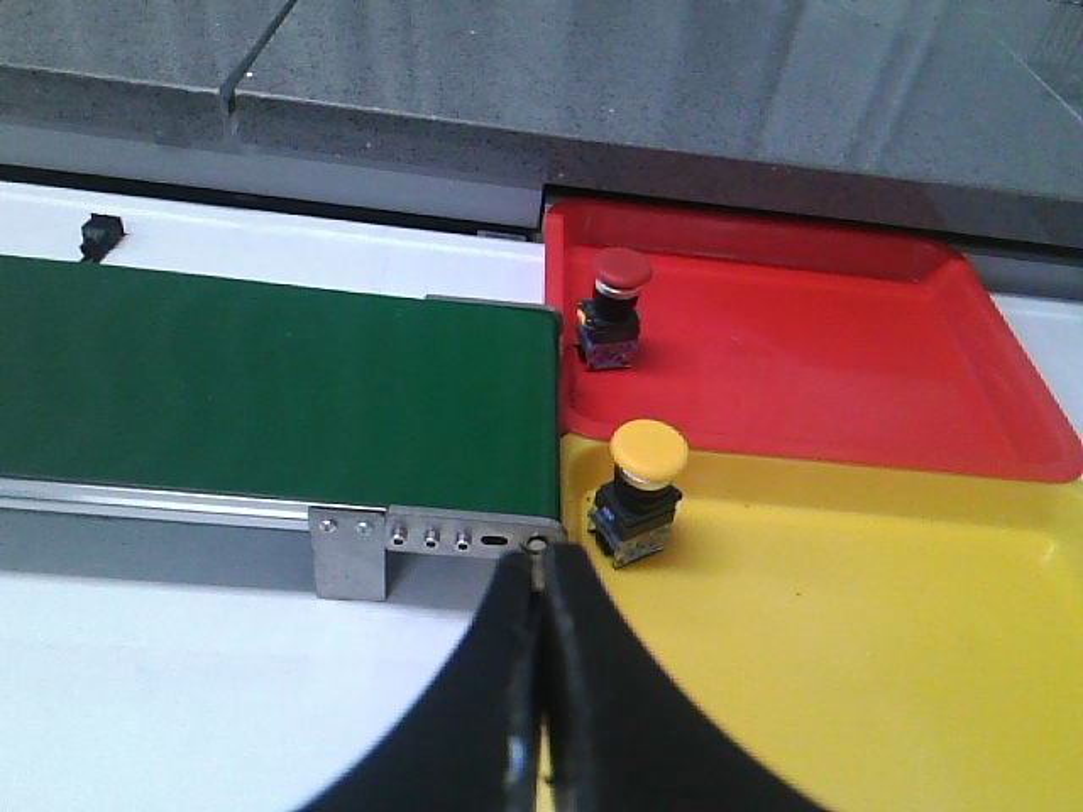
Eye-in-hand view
For the metal bracket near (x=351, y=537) to get to the red tray near (x=799, y=339), it must be dragged across the image to the right.
toward the yellow button, the camera-relative depth direction for the red tray near (x=799, y=339): closer
toward the metal bracket, the camera-relative depth direction for the red tray near (x=799, y=339): closer
Vertical direction in the photo, the yellow button to the yellow tray near (x=874, y=625): down.
Toward the red tray near (x=799, y=339), the yellow tray near (x=874, y=625) must move in the image in this vertical direction: up.
direction to move the yellow button to reach the yellow tray near (x=874, y=625), left or right: right
The way the metal bracket must go, vertically in the frame, to land at the red tray near (x=799, y=339) is up.
